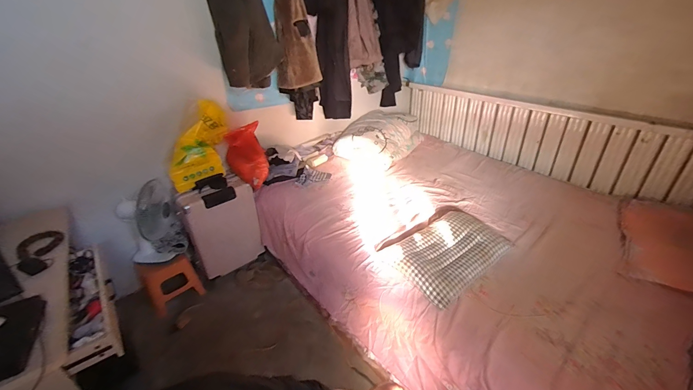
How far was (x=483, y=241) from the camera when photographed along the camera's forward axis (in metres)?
1.363

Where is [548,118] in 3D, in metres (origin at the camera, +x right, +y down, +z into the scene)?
(1.215, -0.462, 1.820)

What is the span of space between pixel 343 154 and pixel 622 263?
1542 mm

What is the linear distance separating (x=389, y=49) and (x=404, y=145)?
2.182 feet

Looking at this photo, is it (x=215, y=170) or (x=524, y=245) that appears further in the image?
(x=215, y=170)

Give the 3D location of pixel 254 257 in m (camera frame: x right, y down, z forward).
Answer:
(-0.580, 0.397, 1.911)

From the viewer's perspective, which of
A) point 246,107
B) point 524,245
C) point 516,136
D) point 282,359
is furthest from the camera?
point 516,136

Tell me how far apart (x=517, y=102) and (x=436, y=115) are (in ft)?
1.862

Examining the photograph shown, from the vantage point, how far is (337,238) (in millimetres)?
1468

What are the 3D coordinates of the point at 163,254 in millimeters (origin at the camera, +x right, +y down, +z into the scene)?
(-1004, 325, 1660)

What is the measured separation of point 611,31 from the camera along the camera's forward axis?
5.363ft

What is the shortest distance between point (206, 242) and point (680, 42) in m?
2.646

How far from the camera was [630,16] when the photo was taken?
157.2cm

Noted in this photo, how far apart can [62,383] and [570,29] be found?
8.833ft

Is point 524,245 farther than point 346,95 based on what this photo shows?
No

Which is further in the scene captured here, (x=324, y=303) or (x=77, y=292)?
(x=324, y=303)

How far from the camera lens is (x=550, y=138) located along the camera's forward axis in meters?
1.851

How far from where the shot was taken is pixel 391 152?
2.030 m

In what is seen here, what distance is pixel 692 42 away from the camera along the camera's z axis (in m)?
1.454

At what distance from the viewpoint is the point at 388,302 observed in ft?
3.888

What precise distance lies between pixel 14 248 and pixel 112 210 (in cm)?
35.8

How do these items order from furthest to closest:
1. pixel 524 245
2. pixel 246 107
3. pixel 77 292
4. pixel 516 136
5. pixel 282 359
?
1. pixel 516 136
2. pixel 246 107
3. pixel 282 359
4. pixel 524 245
5. pixel 77 292

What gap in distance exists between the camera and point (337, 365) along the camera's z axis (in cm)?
149.2
